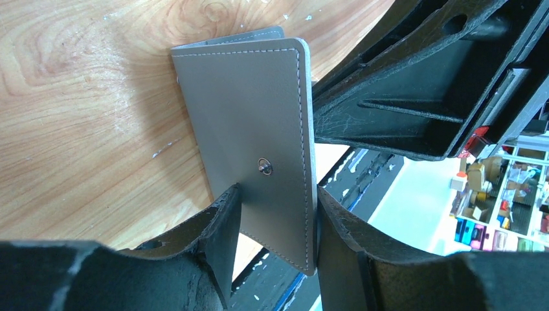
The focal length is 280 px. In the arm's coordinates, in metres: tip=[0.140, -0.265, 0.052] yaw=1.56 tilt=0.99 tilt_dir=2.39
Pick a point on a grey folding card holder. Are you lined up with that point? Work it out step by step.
Grey folding card holder: pixel (245, 70)
Spot straight below the gripper: (224, 172)
Offset right in the picture ≈ -0.029 m (measured in the arm's xy plane; from this camera angle, the point appears right of the landing spot)
Offset up in the picture ≈ 0.059 m
Picture right, in the arm's axes = (cos(yaw), sin(yaw)) = (cos(1.56), sin(1.56)) = (0.011, 1.000)
Picture up, in the arm's axes = (-sin(yaw), cos(yaw)) = (-1.000, 0.011)
Move = offset right × picture right + offset up × picture up = -0.029 × (0.011, 1.000) + 0.059 × (-1.000, 0.011) = (-0.059, -0.028) m
Target = tip + move = (0.140, -0.265) + (-0.059, -0.028) = (0.081, -0.293) m
Length of the move = √((-0.059)² + (-0.028)²) = 0.065 m
Lined up (within 0.02 m)? 0.065 ≥ 0.02, so no
